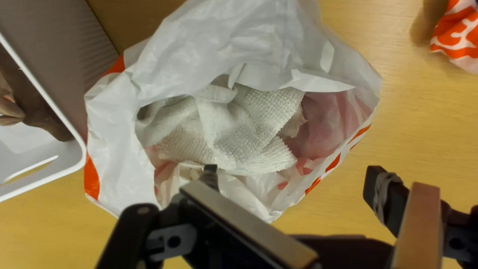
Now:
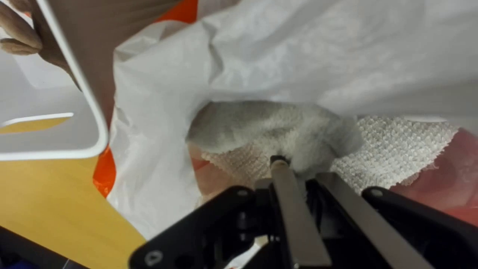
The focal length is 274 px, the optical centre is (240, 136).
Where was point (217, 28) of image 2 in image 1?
[132, 72]
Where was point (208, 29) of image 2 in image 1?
[128, 74]
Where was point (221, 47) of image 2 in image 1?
[136, 80]
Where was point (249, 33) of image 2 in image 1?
[146, 70]
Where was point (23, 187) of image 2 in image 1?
[23, 249]
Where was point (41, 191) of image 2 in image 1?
[41, 246]
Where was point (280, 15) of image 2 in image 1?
[156, 59]
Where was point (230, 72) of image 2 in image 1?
[144, 90]
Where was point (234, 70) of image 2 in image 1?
[145, 88]
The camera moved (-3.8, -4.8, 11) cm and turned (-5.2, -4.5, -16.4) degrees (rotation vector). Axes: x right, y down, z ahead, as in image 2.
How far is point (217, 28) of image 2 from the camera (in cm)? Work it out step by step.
In image 1: (132, 72)
Lens distortion: small
Without the rotation = (132, 72) rotated by (5.2, 4.5, 16.4) degrees = (179, 22)
Shift in x = 179 − 217 = -38 px
Pixels from centre = 179 − 240 = -61 px
Depth = (focal length × move right − pixels from centre × move ahead) ÷ shift = (274 × (-3.8) − (-61) × 11) ÷ (-38) = (-1041.2 − (-671)) ÷ (-38) = -370.2 ÷ (-38) = 9.7 cm
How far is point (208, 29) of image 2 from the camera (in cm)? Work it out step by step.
In image 1: (128, 74)
Lens distortion: small
Without the rotation = (128, 74) rotated by (5.2, 4.5, 16.4) degrees = (175, 23)
Shift in x = 175 − 208 = -33 px
Pixels from centre = 175 − 240 = -65 px
Depth = (focal length × move right − pixels from centre × move ahead) ÷ shift = (274 × (-3.8) − (-65) × 11) ÷ (-33) = (-1041.2 − (-715)) ÷ (-33) = -326.2 ÷ (-33) = 9.9 cm
